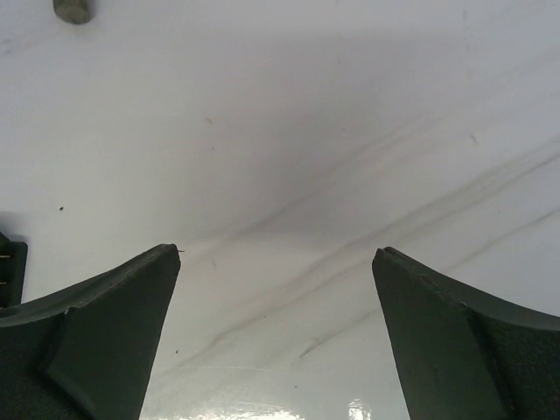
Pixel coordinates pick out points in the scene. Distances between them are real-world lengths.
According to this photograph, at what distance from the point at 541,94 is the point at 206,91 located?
0.233m

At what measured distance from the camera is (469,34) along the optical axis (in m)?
0.241

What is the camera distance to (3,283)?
202mm

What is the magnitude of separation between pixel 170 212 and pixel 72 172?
6.9cm

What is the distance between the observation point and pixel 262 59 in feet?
0.762

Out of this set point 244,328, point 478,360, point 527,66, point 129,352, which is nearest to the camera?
point 478,360

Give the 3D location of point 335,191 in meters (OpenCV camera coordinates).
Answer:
(0.035, -0.014, 0.227)

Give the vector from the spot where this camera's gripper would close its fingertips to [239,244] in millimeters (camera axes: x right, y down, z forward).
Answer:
(-22, 3, 73)

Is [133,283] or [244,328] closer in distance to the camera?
[133,283]

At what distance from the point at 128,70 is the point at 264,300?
17.7cm

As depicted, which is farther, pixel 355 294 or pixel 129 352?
pixel 355 294

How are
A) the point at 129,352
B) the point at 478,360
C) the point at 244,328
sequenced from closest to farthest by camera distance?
the point at 478,360
the point at 129,352
the point at 244,328

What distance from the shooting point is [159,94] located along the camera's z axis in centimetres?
22.7

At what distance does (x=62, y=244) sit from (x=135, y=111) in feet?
0.320

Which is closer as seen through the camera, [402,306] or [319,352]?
[402,306]

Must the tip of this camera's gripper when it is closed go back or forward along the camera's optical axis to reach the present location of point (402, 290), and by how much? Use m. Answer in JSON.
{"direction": "back", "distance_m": 0.032}

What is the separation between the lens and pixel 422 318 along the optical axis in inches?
4.01

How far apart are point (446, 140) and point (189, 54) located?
0.604ft

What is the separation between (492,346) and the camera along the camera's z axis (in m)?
0.069

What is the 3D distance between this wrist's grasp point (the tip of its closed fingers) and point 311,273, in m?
0.080

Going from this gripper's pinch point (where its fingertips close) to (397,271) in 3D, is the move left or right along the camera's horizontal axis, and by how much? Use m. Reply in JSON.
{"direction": "right", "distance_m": 0.047}

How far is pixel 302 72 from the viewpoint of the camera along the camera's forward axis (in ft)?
0.764

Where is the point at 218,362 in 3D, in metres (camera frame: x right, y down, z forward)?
(-0.040, 0.094, 0.215)

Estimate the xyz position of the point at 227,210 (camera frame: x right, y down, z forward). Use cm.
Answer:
(-3.6, -0.1, 22.3)

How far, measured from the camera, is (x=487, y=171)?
9.18 inches

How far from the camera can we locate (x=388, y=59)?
236mm

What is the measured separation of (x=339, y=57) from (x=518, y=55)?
128 mm
